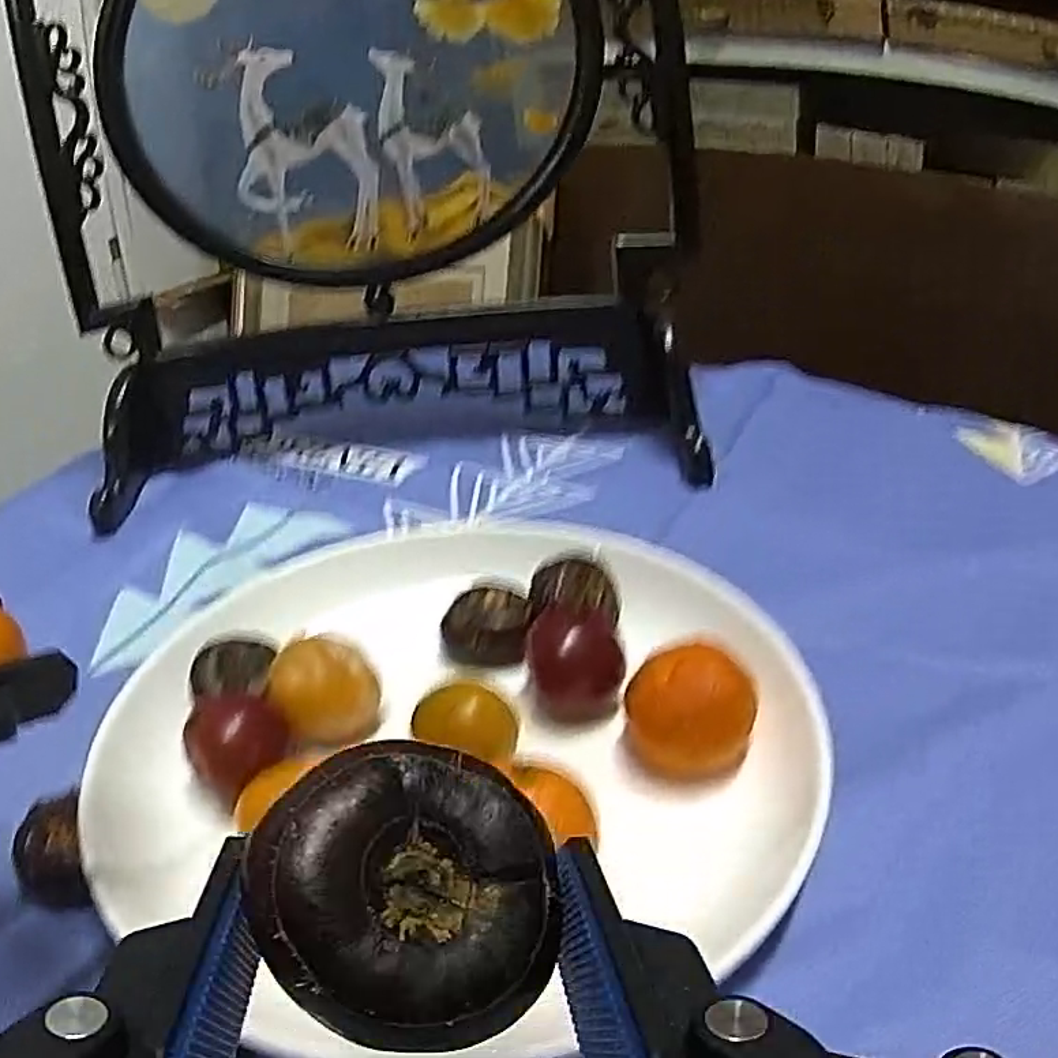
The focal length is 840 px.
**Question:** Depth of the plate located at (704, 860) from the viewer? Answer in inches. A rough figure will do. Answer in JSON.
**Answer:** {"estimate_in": 10}

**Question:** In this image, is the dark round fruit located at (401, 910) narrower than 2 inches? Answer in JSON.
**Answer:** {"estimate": true}

